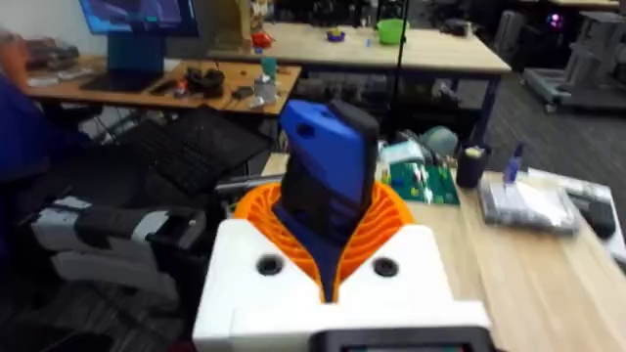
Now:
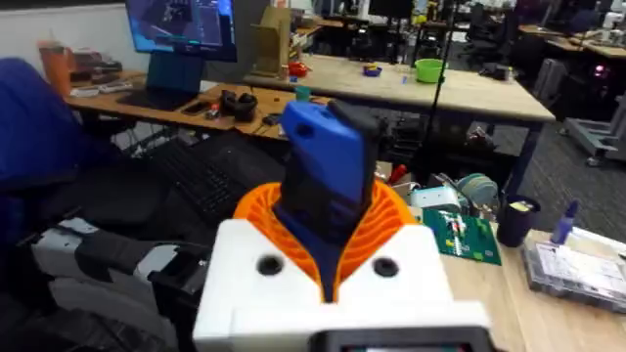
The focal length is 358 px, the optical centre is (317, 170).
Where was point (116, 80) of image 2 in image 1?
[75, 66]
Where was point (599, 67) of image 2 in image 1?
[554, 16]
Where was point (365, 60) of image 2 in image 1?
[328, 24]
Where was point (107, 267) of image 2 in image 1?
[105, 235]
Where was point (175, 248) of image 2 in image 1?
[166, 213]
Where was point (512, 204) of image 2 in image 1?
[467, 150]
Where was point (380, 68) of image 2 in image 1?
[343, 33]
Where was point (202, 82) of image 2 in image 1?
[166, 60]
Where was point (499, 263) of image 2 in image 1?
[458, 203]
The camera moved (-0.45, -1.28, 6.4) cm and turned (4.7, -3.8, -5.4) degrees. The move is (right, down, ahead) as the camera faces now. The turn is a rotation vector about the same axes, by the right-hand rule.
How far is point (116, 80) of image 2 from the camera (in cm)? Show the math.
In image 1: (75, 66)
Lens distortion: small
Without the rotation = (75, 66) rotated by (-4.7, 3.8, 5.4) degrees = (122, 81)
Shift in x = 122 - 116 = 6 px, too small to triangulate
Estimated depth ≈ 206.3 cm
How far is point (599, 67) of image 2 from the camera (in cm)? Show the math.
In image 1: (554, 16)
Lens distortion: small
Without the rotation = (554, 16) rotated by (-4.7, 3.8, 5.4) degrees = (595, 67)
Shift in x = 595 - 599 = -4 px, too small to triangulate
Estimated depth ≈ 416.6 cm
